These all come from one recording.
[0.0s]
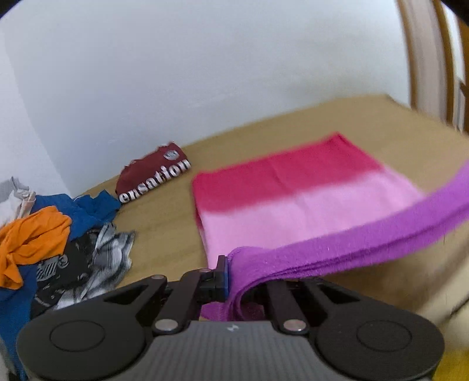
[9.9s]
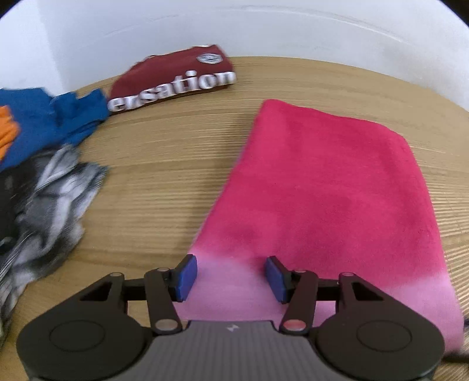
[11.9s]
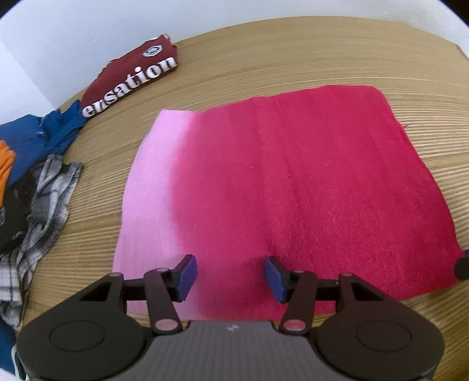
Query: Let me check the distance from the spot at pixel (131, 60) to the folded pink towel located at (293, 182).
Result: Approximately 48.2 cm.
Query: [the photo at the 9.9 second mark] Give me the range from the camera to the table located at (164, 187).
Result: Maybe 26.3 cm.
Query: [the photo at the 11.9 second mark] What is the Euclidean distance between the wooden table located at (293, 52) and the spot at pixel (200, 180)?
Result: 34.8 cm
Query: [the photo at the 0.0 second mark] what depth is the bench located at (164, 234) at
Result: The camera is 50.0 cm from the bench located at (164, 234).
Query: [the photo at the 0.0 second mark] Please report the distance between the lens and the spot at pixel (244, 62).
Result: 75.4 cm.
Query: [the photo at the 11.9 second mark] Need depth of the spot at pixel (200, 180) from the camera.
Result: I'd say 23.3 cm.
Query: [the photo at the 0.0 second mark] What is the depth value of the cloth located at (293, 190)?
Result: The camera is 48.3 cm from the cloth located at (293, 190).
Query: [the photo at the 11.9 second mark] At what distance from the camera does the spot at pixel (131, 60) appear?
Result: It's about 39.7 cm away.
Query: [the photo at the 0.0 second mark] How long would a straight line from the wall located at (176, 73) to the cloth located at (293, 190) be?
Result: About 65.5 cm, straight-line.
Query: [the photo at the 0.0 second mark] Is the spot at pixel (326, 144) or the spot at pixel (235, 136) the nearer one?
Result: The spot at pixel (326, 144) is closest.
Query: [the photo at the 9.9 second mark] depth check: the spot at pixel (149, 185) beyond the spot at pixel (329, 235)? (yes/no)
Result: Yes
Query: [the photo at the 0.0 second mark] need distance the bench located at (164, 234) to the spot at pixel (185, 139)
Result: About 54.4 cm apart.
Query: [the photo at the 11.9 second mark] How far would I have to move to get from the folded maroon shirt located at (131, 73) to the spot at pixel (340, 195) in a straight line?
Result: About 48.3 cm, straight-line.
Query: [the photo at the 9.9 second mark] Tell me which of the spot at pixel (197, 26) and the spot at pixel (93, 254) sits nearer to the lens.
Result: Looks like the spot at pixel (93, 254).
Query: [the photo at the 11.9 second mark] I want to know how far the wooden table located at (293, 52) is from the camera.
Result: The depth is 35.6 cm.
